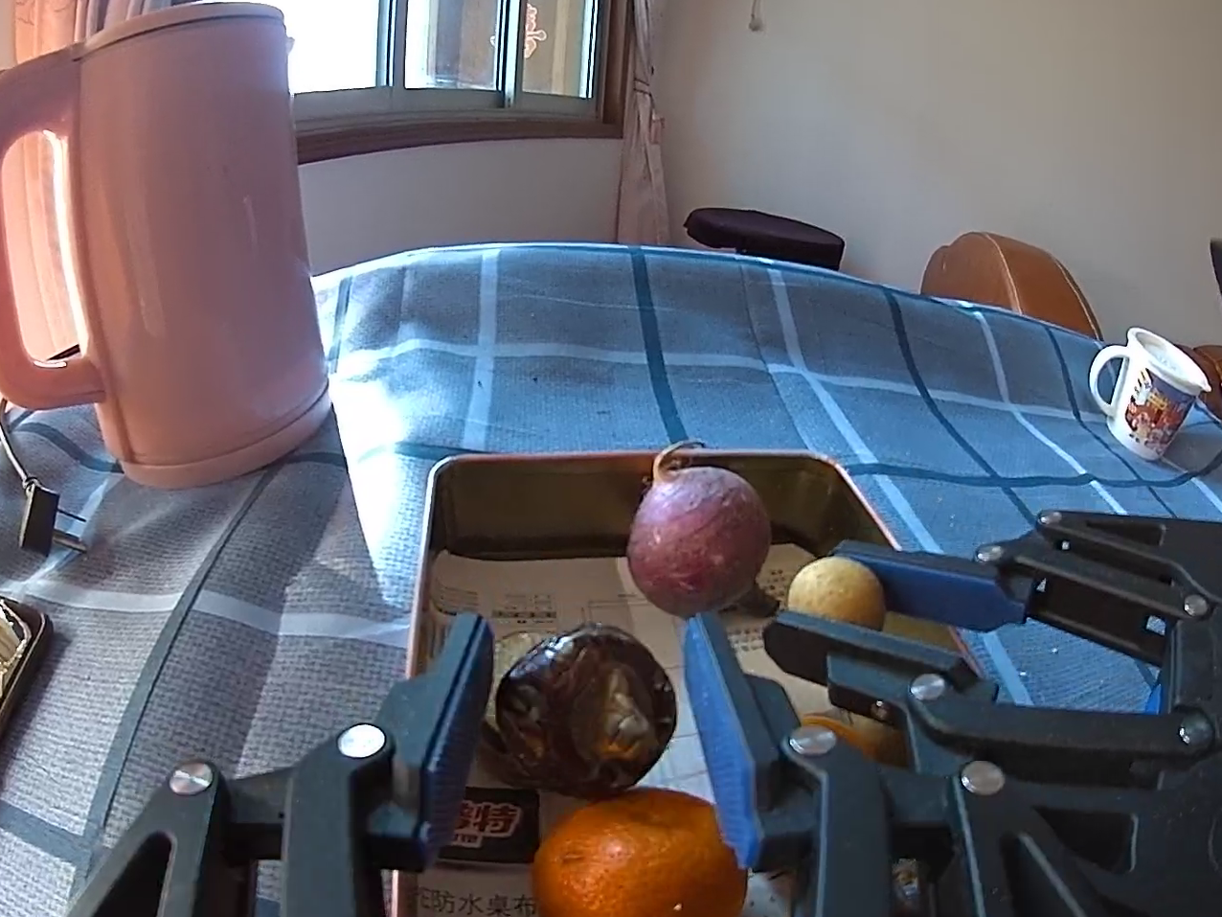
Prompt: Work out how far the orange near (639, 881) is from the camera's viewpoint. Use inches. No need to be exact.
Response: 4 in.

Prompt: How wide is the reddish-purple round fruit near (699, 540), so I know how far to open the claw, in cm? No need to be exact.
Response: 5 cm.

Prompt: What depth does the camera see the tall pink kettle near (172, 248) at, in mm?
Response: 196 mm.

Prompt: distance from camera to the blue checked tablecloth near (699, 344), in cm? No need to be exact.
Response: 37 cm.

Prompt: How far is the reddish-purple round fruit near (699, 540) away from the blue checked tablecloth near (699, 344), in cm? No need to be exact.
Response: 22 cm.

